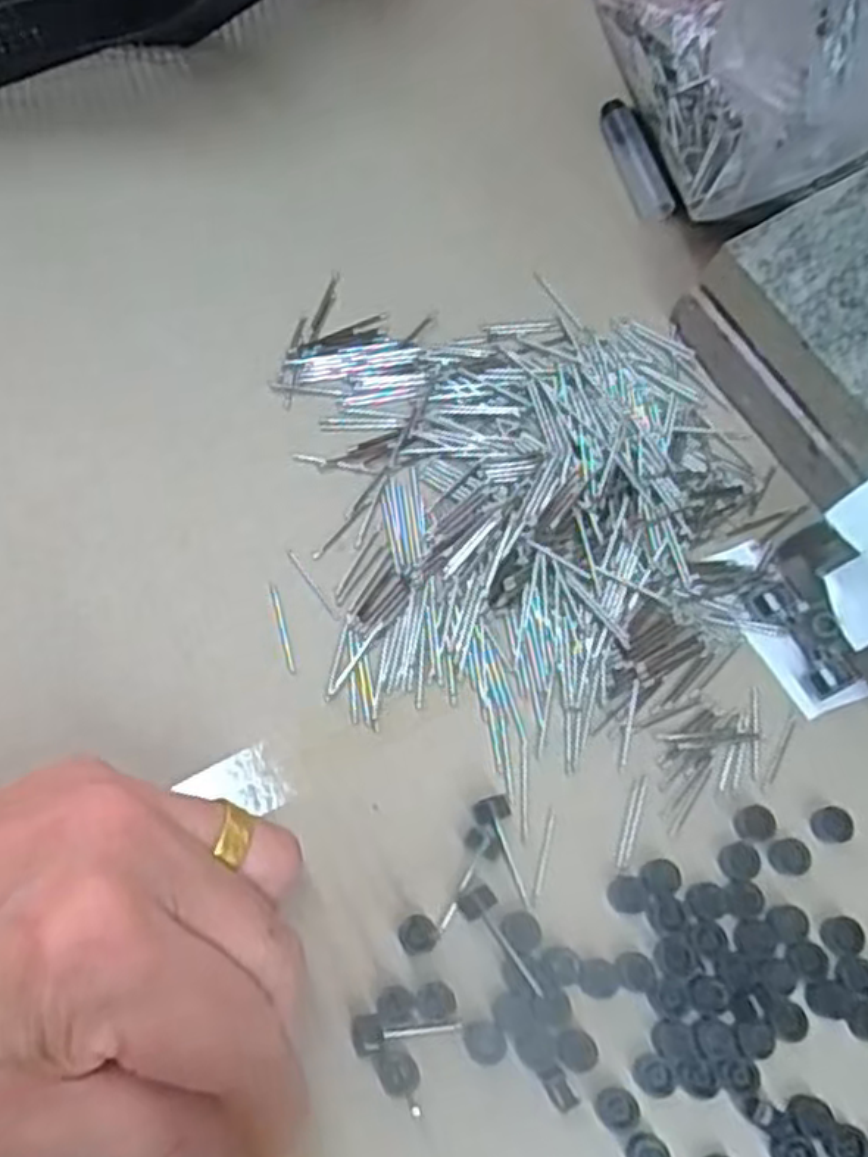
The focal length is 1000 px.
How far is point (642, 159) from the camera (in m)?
0.329
